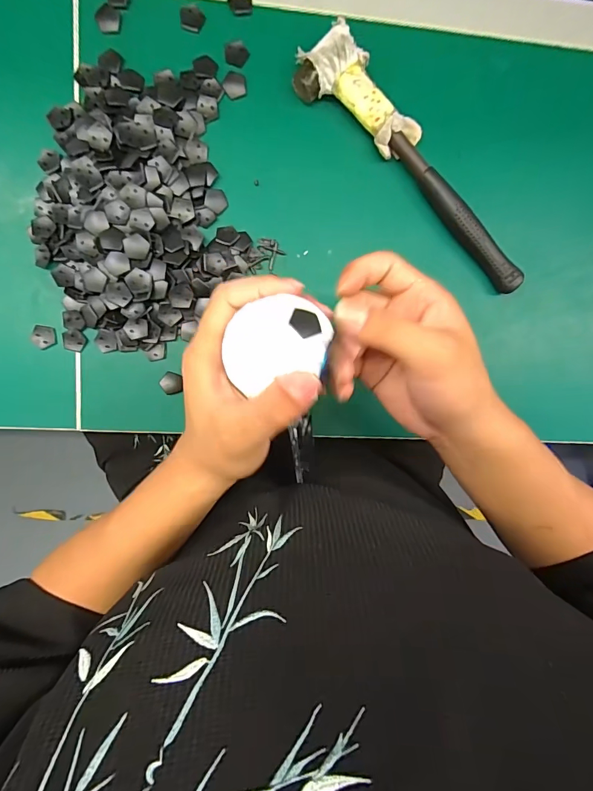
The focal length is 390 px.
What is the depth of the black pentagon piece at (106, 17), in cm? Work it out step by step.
Edge pixels: (107, 4), (107, 35)
Physical size across the line of sight ≈ 2.4 cm
Size in pixels = 35 - 4 = 31 px
Depth = focal length * physical size / size in pixels = 390 * 2.4 / 31 = 30.2 cm
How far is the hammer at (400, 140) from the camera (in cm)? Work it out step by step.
Edge pixels: (321, 38), (504, 293)
Physical size across the line of sight ≈ 26.2 cm
Size in pixels = sqrt((504 - 321)^2 + (293 - 38)^2) = 314 px
Depth = focal length * physical size / size in pixels = 390 * 26.2 / 314 = 32.5 cm
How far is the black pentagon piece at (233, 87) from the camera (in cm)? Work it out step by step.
Edge pixels: (234, 71), (234, 100)
Physical size across the line of sight ≈ 2.4 cm
Size in pixels = 100 - 71 = 29 px
Depth = focal length * physical size / size in pixels = 390 * 2.4 / 29 = 32.3 cm
